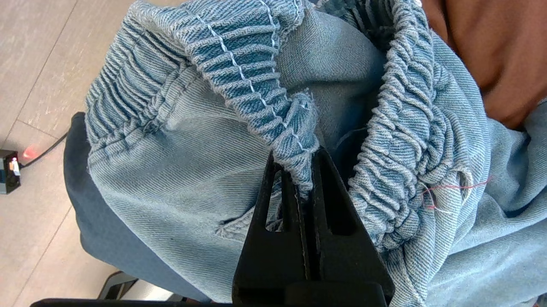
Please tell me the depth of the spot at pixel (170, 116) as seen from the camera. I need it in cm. approx. 14.1 centimetres
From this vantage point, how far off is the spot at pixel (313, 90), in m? approx. 0.135 metres
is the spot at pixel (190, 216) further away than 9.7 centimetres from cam yes
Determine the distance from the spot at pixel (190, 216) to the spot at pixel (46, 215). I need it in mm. approx. 925 millimetres
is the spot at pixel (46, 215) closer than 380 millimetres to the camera no
